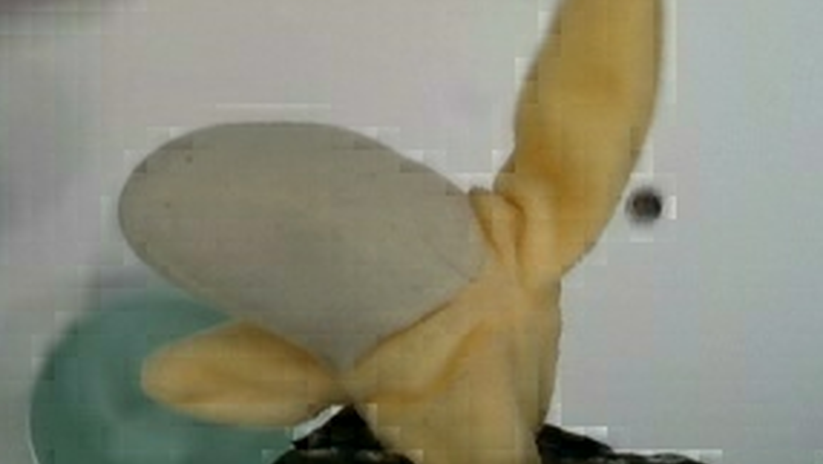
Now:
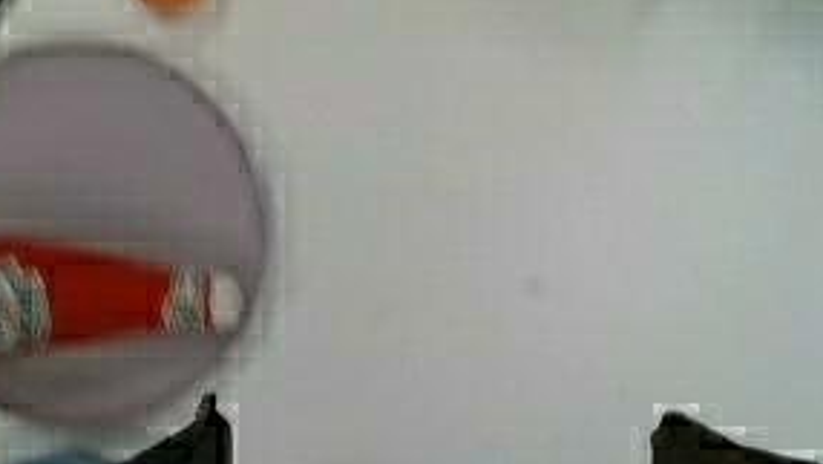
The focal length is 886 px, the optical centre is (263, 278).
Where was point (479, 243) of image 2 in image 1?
out of view
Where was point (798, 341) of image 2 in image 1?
out of view
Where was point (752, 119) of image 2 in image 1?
out of view
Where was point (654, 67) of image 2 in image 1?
out of view
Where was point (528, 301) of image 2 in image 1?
out of view
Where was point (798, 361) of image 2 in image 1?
out of view
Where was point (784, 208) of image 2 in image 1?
out of view
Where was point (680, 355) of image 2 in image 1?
out of view
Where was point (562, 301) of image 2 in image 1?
out of view
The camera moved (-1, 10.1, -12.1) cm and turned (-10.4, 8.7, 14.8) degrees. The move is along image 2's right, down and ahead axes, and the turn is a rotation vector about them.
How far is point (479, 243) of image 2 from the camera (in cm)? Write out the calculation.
Same point in image 1: out of view, so can't triangulate
Depth by eye ≈ 58.0 cm
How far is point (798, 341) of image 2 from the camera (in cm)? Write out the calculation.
Same point in image 1: out of view, so can't triangulate
Depth by eye ≈ 58.6 cm
